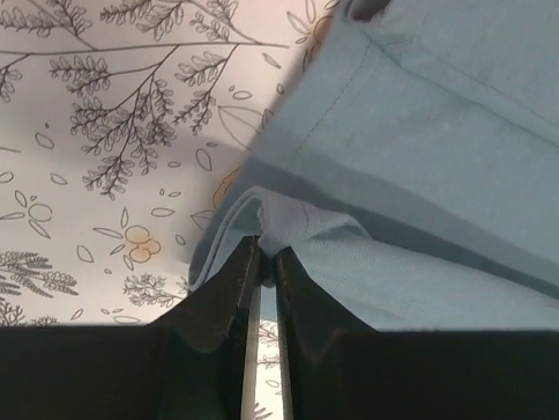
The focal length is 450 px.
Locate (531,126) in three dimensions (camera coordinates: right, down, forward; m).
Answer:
(0.106, -0.035, 0.190)

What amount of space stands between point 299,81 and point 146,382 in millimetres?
139

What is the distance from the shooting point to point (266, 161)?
176 mm

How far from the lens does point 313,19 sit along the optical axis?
0.15 metres

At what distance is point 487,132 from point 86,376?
0.19 meters

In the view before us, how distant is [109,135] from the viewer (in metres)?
0.16

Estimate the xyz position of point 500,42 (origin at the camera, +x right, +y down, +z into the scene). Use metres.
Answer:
(0.085, -0.064, 0.172)

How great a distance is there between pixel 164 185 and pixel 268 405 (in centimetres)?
14.5

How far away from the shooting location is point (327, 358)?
4.3cm

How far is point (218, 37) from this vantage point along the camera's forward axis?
15.1cm

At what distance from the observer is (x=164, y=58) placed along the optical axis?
0.15 meters

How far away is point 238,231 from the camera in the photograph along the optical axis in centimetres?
17.9

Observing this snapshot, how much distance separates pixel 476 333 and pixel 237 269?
84 millimetres

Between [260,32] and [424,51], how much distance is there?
0.06 meters

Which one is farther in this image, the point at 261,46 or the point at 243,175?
the point at 243,175

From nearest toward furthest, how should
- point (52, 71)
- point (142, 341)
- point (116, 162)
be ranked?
point (142, 341) → point (52, 71) → point (116, 162)

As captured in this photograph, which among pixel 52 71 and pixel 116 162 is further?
pixel 116 162

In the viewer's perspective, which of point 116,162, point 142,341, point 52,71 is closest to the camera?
point 142,341

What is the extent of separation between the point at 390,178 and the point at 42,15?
0.462 feet

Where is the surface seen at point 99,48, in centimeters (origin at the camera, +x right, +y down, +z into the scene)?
(-5.9, -5.3, 14.4)

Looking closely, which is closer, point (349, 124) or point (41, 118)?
point (41, 118)

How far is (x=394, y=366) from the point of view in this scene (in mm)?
33

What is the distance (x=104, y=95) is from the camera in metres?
0.15
